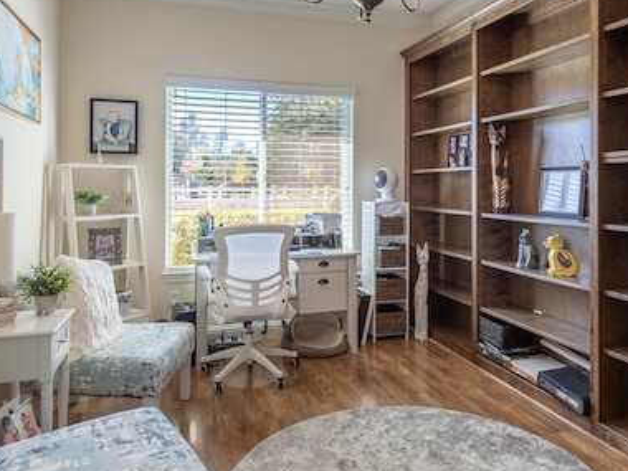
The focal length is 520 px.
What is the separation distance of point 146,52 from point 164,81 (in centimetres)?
25

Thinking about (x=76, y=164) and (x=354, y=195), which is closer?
(x=76, y=164)

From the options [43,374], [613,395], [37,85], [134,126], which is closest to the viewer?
[43,374]

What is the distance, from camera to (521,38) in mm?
3348

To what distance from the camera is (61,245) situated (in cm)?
378

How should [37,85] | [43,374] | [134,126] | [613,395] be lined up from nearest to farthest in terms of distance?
[43,374] → [613,395] → [37,85] → [134,126]

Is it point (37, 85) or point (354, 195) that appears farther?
point (354, 195)

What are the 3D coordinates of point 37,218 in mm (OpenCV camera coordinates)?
(-1674, -113, 3343)

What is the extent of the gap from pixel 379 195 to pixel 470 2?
1.75 metres

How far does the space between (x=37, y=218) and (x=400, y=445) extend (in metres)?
2.51

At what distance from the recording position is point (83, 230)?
3.89 metres

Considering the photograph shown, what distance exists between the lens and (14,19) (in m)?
2.69

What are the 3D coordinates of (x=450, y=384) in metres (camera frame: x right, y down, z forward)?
(0.85, 0.92, 3.24)

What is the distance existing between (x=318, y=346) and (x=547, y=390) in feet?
5.37

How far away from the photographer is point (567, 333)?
2.91 metres

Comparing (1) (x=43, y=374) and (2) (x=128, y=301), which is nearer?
(1) (x=43, y=374)

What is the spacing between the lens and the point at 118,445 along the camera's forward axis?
1754 millimetres

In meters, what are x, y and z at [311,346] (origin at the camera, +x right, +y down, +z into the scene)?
(-0.01, 0.80, 3.88)

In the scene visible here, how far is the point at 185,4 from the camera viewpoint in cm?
398

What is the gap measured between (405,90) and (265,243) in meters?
2.12

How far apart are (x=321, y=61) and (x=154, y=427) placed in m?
3.26

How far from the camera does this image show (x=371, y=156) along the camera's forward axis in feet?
14.7

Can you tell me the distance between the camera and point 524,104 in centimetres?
338
